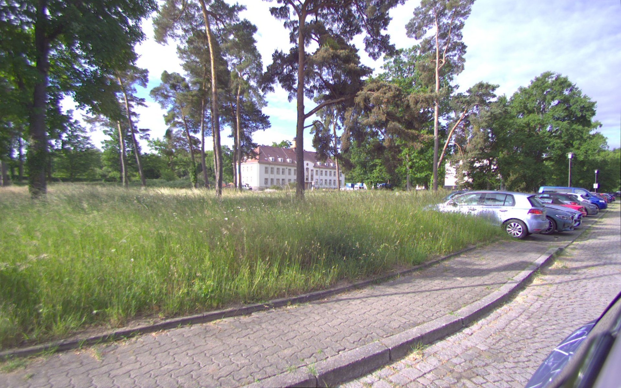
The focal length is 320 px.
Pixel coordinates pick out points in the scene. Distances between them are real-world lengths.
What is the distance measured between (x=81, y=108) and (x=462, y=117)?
54.9 metres

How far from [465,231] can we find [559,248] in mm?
2383

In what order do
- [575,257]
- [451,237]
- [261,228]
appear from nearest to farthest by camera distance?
1. [261,228]
2. [451,237]
3. [575,257]

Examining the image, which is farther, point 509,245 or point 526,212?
point 526,212

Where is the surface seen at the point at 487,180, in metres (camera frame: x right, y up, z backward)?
(41.54, 2.19, -73.51)

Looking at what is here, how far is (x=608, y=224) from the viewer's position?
15.2 metres

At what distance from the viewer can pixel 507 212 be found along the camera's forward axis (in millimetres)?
10059

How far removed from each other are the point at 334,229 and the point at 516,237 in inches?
280

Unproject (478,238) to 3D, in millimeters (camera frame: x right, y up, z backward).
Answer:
(4307, -1162, -8024)

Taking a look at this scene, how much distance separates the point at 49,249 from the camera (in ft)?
14.1

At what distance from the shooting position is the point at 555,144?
6403 cm

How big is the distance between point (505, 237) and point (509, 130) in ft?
226

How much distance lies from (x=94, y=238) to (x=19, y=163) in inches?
572

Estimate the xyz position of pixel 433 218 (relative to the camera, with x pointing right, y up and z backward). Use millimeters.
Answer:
(2940, -635, -7415)

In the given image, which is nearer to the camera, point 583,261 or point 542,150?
point 583,261

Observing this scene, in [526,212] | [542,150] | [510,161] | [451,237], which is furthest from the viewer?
[542,150]

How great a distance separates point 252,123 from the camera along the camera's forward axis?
179ft

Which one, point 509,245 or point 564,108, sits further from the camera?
point 564,108

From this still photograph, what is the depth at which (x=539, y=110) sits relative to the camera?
2784 inches

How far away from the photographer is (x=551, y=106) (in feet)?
233

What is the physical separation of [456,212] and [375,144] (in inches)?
290

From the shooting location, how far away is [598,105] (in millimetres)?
65670

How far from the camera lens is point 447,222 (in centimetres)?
825
